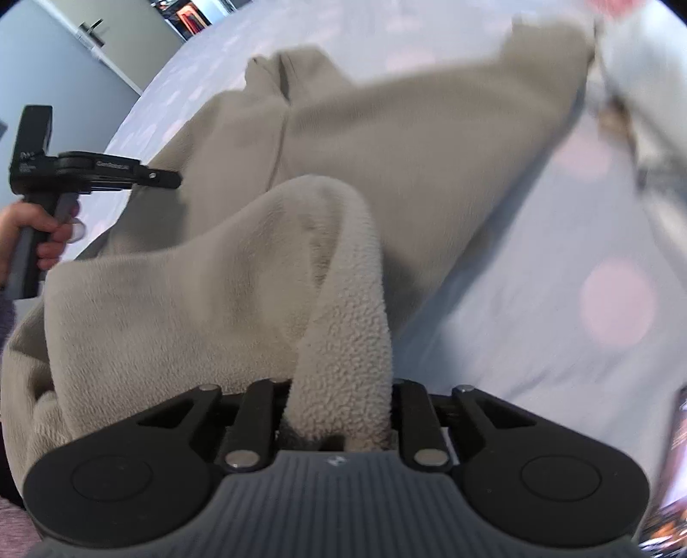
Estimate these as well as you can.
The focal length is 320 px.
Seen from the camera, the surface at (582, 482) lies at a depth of 40 millimeters.
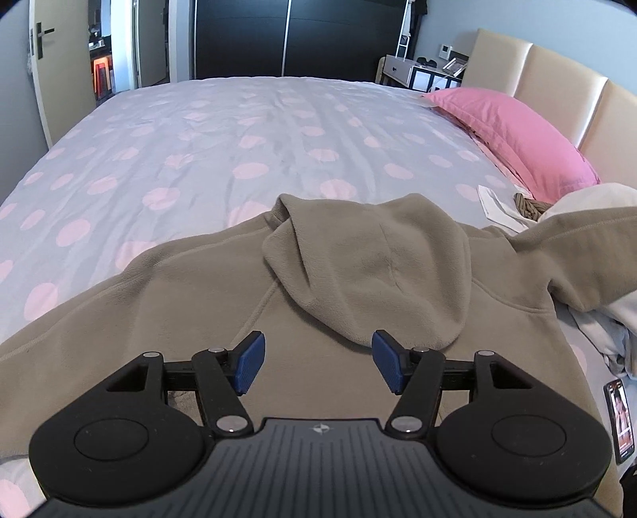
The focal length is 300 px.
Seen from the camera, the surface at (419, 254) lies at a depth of 350 millimeters.
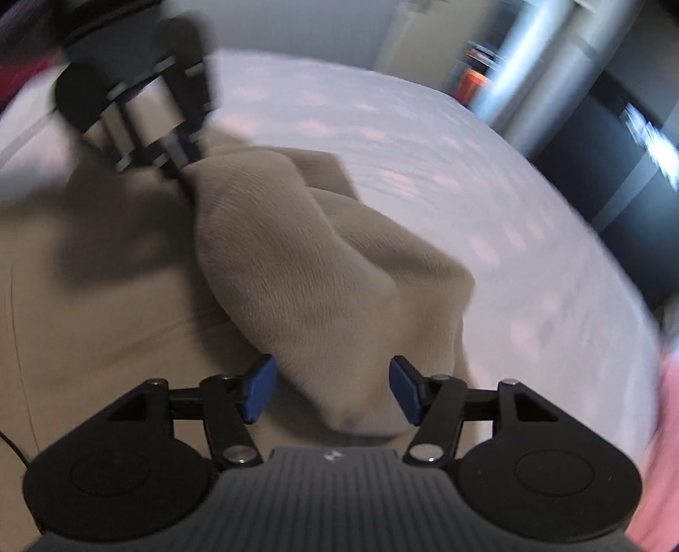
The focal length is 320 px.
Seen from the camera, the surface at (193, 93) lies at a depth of 183 millimeters.
